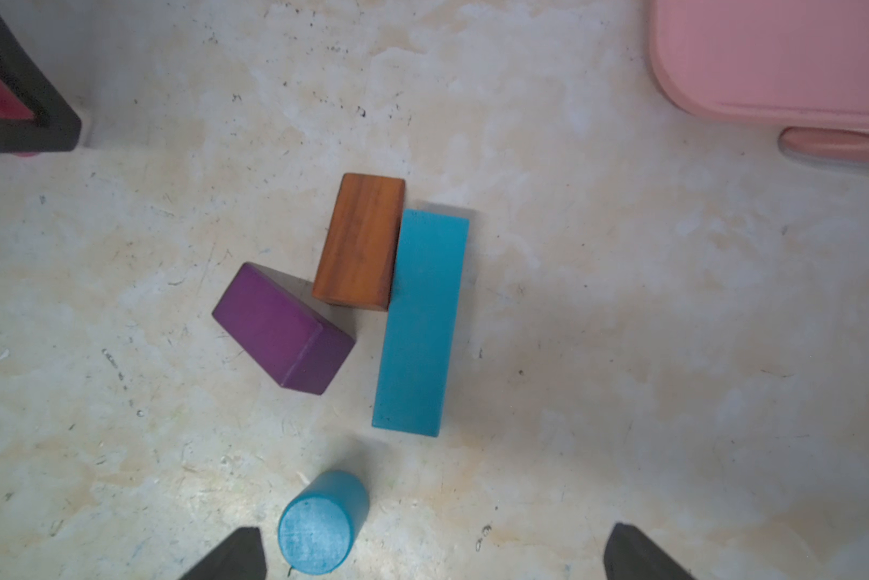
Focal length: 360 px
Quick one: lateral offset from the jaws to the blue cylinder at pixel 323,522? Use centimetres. left 4.4 centimetres
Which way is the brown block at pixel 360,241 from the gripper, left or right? left
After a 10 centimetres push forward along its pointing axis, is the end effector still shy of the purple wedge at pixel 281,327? no
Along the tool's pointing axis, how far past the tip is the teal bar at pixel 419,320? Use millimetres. 79 millimetres
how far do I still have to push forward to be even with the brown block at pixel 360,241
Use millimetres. 92 millimetres
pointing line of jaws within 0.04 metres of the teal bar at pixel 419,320 yes
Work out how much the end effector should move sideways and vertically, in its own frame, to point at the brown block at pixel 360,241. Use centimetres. left 3.5 centimetres and up 4.9 centimetres
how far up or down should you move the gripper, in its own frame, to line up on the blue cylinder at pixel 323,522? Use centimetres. down 3.4 centimetres
